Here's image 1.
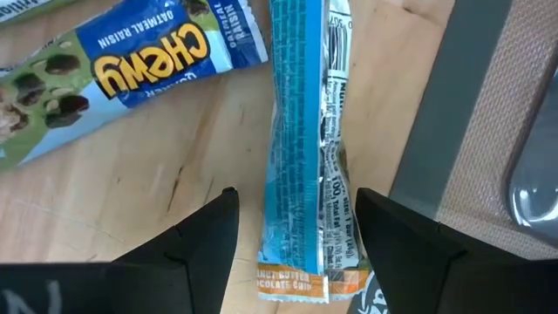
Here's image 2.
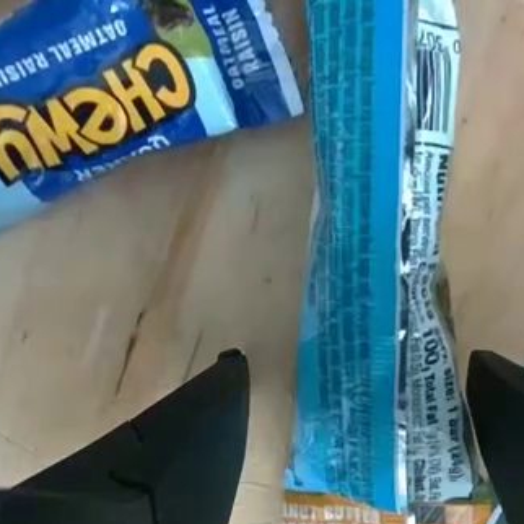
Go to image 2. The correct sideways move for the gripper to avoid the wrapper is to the right.
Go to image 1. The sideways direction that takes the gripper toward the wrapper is left.
